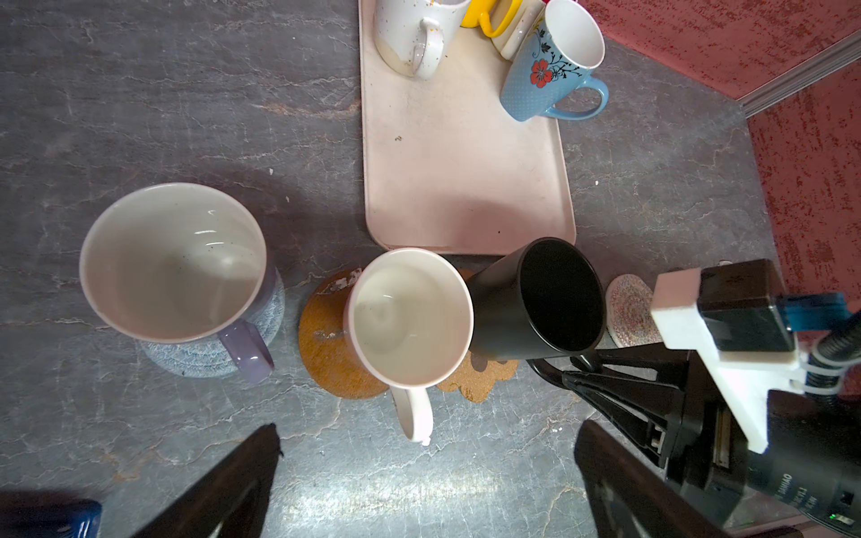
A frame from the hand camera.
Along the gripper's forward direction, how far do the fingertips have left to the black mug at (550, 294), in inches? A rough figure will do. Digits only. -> 7
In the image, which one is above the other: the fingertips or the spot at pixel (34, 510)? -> The fingertips
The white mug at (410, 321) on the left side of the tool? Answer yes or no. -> Yes
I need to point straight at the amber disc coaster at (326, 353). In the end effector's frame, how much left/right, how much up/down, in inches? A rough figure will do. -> 3 to the left, then 4 down
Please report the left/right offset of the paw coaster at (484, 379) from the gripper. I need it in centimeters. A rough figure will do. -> 6 to the right
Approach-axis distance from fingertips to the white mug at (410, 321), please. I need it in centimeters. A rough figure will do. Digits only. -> 16
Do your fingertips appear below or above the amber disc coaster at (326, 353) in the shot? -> Below
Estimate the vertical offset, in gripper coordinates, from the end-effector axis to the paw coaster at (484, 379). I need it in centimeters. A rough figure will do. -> 15 down
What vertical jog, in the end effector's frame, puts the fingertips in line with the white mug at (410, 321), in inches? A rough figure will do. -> 3 down
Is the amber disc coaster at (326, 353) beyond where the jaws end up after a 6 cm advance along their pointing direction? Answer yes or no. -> Yes
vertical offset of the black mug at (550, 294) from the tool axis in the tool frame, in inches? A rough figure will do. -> 2 down
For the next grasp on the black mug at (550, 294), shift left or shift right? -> right
